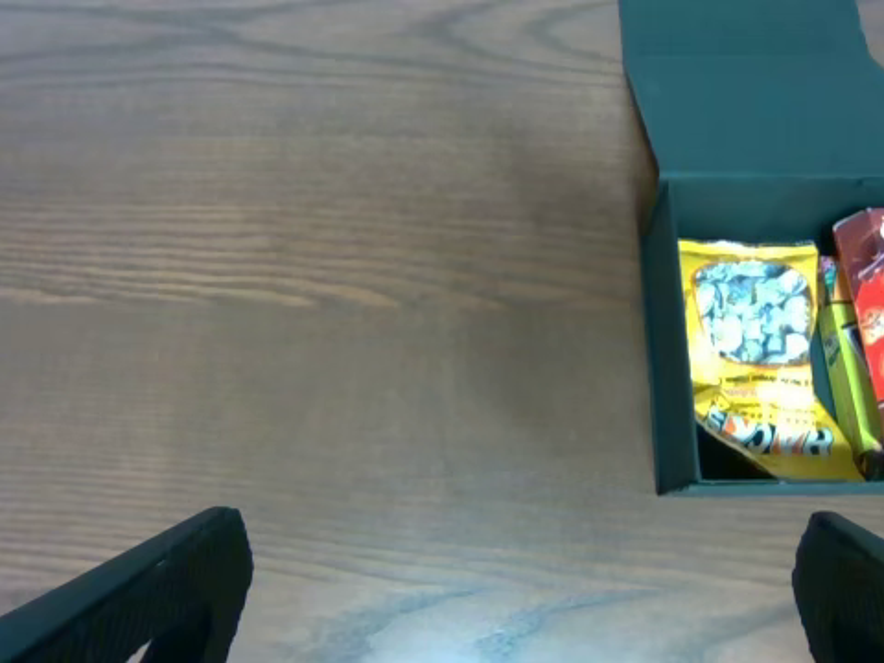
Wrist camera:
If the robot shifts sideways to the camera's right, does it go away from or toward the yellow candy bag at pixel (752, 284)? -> toward
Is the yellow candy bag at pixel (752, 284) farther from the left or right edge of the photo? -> left
